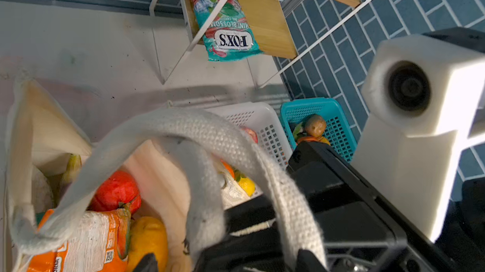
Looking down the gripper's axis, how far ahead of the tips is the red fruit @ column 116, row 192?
22.0 cm

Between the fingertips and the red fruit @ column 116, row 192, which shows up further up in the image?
the red fruit @ column 116, row 192

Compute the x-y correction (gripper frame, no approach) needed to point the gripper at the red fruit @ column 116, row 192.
14.8 cm left, 17.1 cm down

